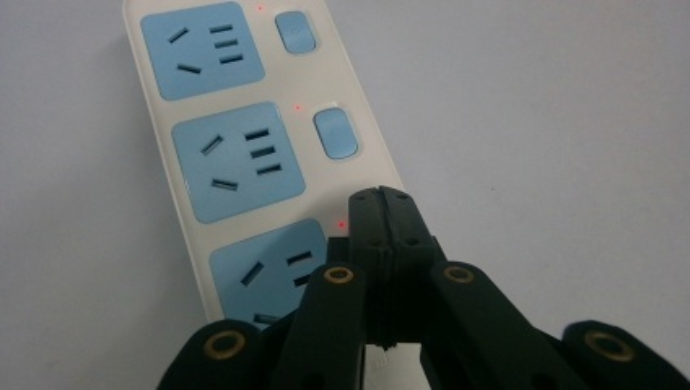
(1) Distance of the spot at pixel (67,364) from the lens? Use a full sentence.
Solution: The depth of the spot at pixel (67,364) is 0.115 meters.
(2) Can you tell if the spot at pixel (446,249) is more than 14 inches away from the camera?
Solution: no
